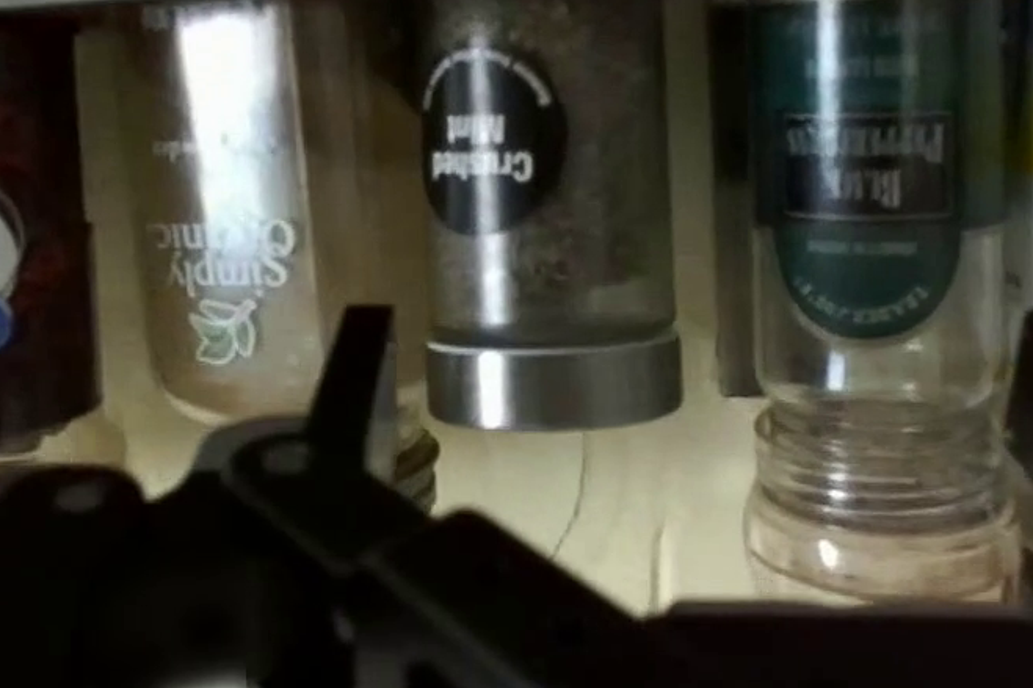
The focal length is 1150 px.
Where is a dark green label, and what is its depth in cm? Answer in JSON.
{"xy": [880, 65], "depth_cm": 18.4}
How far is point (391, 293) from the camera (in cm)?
19.9
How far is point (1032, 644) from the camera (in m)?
0.093
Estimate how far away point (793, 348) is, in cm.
20.1
